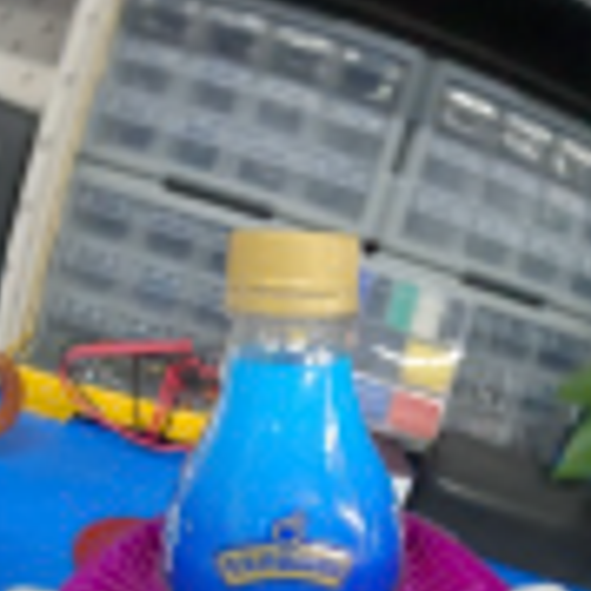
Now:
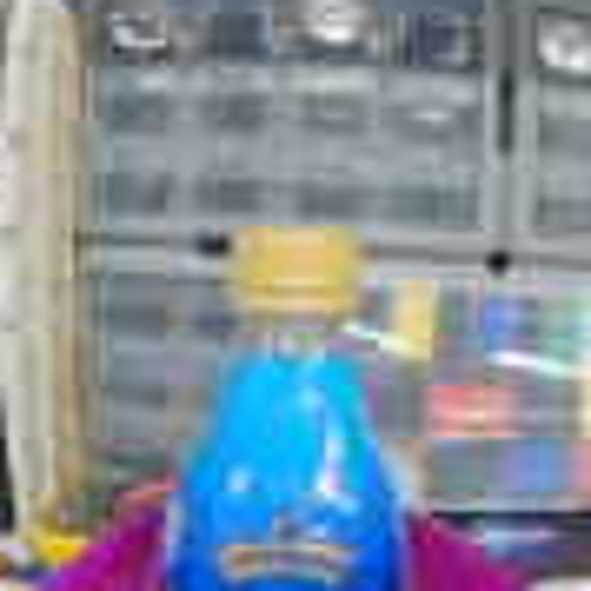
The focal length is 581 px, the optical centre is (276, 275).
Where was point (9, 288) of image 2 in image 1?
[36, 183]
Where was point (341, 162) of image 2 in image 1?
[278, 151]
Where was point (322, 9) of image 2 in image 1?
[294, 39]
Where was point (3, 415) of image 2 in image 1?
[4, 272]
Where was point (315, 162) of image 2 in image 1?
[260, 147]
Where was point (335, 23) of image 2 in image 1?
[301, 51]
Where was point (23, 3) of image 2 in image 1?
out of view
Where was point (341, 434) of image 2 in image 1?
moved
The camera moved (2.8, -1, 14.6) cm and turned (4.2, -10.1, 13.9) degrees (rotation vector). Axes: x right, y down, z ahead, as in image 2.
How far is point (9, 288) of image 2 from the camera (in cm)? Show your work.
In image 1: (36, 183)
Lens distortion: too large to triangulate
Estimated depth: about 28.4 cm
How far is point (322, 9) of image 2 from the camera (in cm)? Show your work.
In image 1: (294, 39)
Lens distortion: too large to triangulate
Estimated depth: about 34.2 cm
